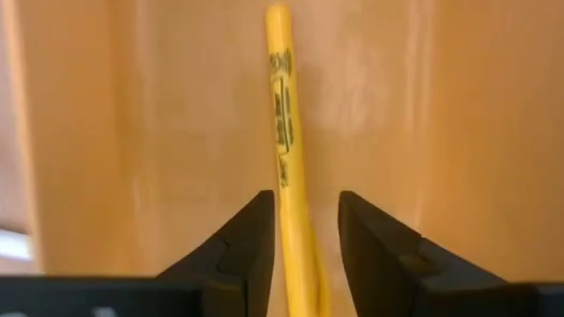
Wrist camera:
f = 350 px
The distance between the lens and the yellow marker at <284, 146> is 5.0 in.
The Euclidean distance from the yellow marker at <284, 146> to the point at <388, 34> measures 2.4 in.
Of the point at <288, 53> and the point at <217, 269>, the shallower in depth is the point at <217, 269>.
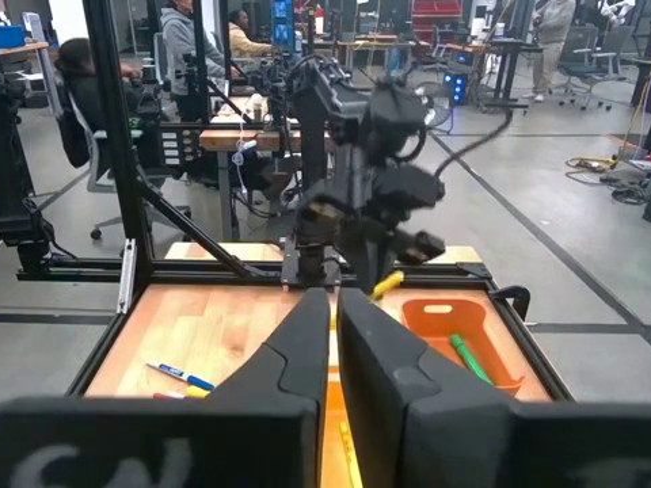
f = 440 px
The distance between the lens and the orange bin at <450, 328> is 30.0 in.
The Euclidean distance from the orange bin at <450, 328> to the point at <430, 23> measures 197.9 in.
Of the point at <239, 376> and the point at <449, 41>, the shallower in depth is the point at <239, 376>.
